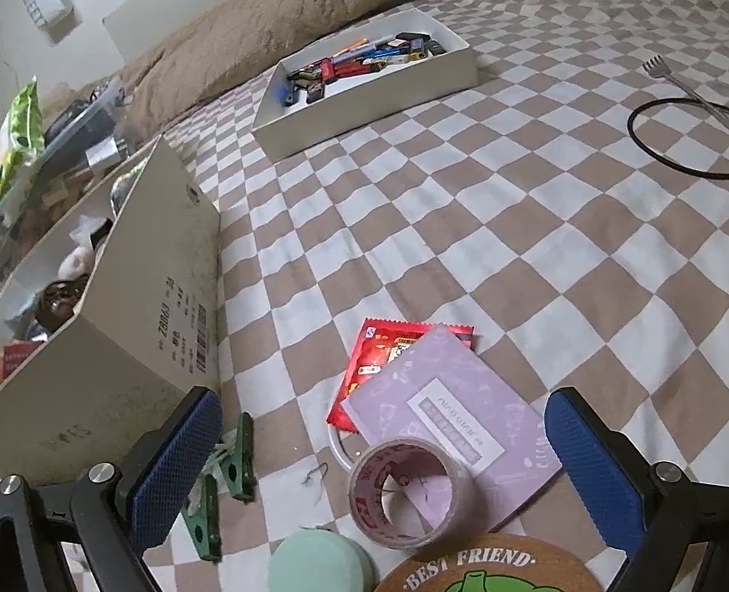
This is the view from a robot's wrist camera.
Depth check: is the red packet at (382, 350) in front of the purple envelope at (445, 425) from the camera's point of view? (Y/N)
N
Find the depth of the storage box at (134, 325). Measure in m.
Approx. 0.184 meters
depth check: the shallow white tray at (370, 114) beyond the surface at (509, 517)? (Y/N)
Y
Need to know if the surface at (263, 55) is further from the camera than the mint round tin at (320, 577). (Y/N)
Y
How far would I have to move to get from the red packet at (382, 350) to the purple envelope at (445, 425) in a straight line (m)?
Approx. 0.056 meters
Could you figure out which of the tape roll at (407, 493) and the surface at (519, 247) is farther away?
The surface at (519, 247)
